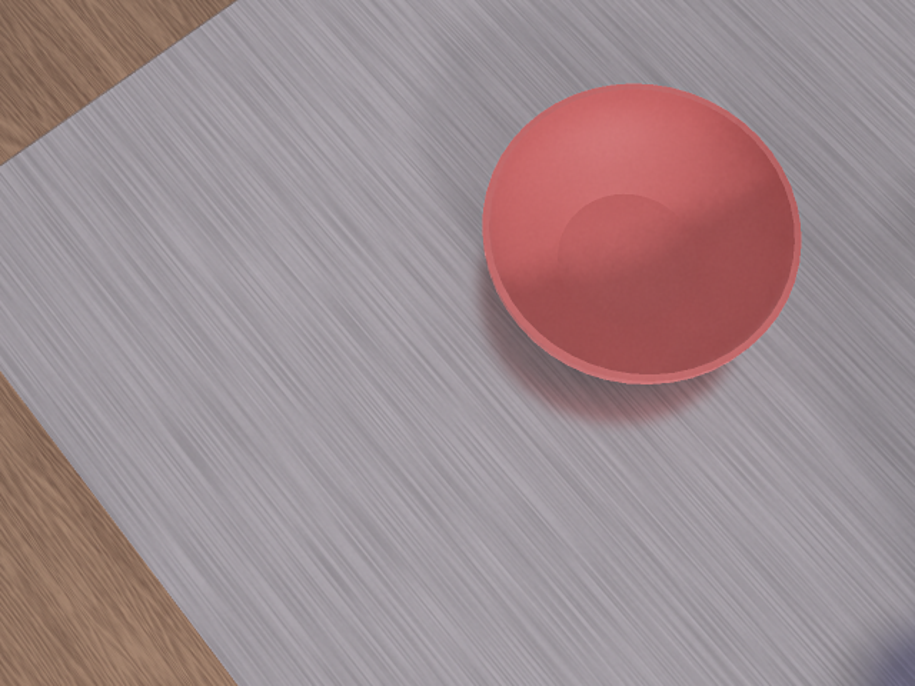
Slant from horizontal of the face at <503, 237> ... 51°
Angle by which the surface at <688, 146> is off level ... 46°
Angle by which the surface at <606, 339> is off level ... 31°
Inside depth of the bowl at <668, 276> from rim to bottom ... 28 mm
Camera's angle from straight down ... 16°
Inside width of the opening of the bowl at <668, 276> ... 92 mm
